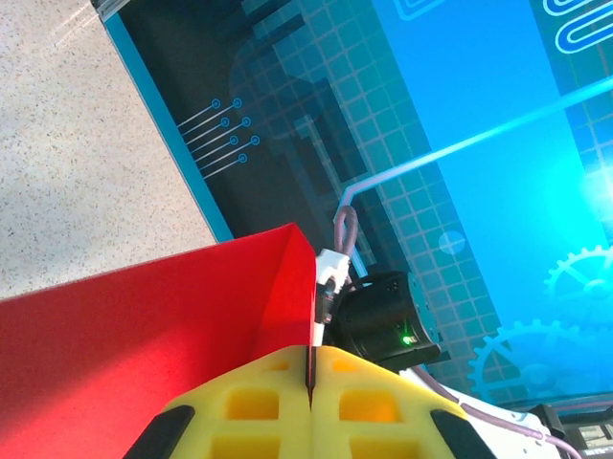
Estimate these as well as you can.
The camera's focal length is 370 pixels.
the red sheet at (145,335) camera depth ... 0.16 m
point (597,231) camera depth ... 0.57 m
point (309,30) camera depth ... 0.62 m
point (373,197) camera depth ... 0.66 m
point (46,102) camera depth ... 0.48 m
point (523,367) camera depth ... 0.69 m
